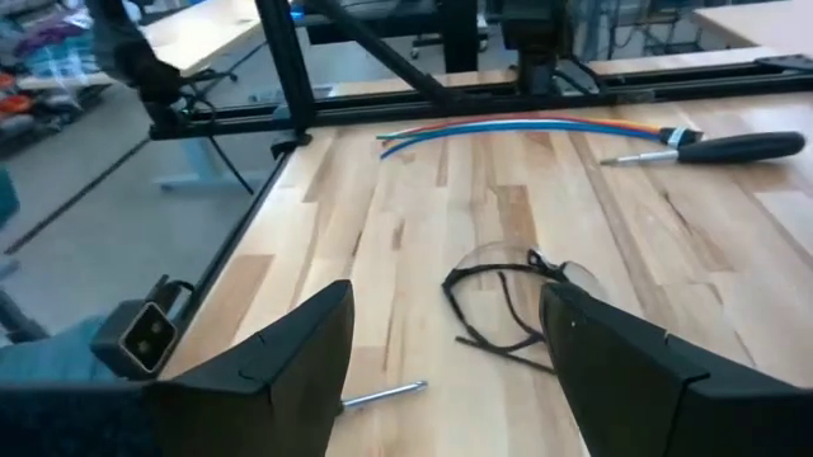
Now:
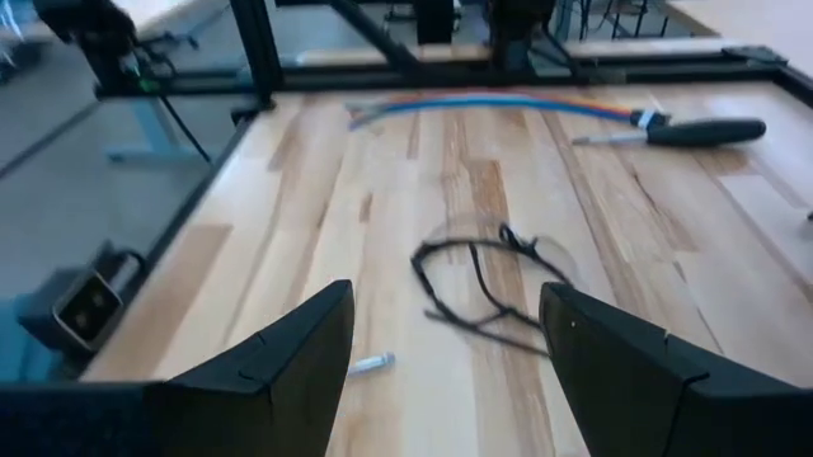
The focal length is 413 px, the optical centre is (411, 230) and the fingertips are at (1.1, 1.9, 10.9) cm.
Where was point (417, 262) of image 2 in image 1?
[447, 288]
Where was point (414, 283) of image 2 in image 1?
[445, 308]
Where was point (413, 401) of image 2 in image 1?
[445, 427]
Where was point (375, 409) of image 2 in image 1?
[408, 435]
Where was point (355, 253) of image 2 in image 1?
[388, 279]
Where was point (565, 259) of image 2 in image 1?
[595, 283]
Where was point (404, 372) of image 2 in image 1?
[436, 397]
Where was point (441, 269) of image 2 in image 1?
[471, 295]
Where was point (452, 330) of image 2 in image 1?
[484, 356]
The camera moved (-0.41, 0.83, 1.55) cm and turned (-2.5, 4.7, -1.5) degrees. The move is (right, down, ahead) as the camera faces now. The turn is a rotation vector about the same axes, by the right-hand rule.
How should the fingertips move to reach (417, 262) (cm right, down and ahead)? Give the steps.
Same point in image 1: (447, 288)
Lens distortion: small
Without the rotation = (447, 288) rotated by (2.5, -4.7, 1.5) degrees = (412, 270)
Disparity in y = 270 − 262 = 8 px, too small to triangulate
Estimated depth ≈ 35.0 cm
Right of the camera = (x − centre x) × depth ÷ focal length = (417 − 411) × 35.0 ÷ 413 = 0.5 cm
Down from the camera = (y − centre y) × depth ÷ focal length = (262 − 230) × 35.0 ÷ 413 = 2.7 cm
From the fingertips = (right, down, depth) − fingertips = (0.5, 2.7, 35.0) − (1.1, 1.9, 10.9) = (-0.6, 0.8, 24.1) cm
Would the fingertips close on that exact spot? no
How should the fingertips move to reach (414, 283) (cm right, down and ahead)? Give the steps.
Same point in image 1: (445, 308)
Lens distortion: small
Without the rotation = (445, 308) rotated by (2.5, -4.7, 1.5) degrees = (409, 290)
Disparity in y = 290 − 283 = 7 px, too small to triangulate
Estimated depth ≈ 33.5 cm
Right of the camera = (x − centre x) × depth ÷ focal length = (414 − 411) × 33.5 ÷ 413 = 0.2 cm
Down from the camera = (y − centre y) × depth ÷ focal length = (283 − 230) × 33.5 ÷ 413 = 4.3 cm
From the fingertips = (right, down, depth) − fingertips = (0.2, 4.3, 33.5) − (1.1, 1.9, 10.9) = (-0.9, 2.4, 22.6) cm
Would the fingertips close on that exact spot? no
